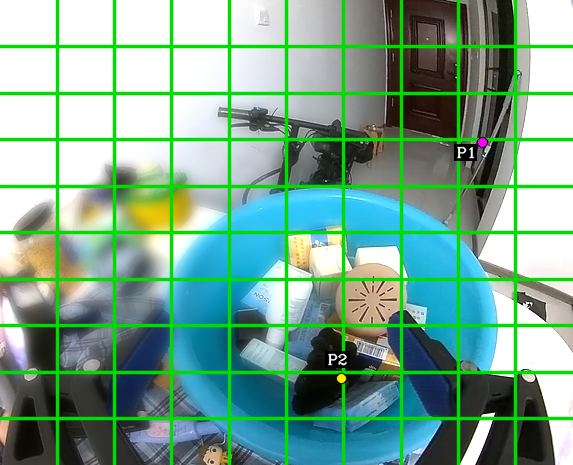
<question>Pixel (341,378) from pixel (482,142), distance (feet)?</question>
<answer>10 ft</answer>
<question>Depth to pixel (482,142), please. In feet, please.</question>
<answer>7 ft</answer>
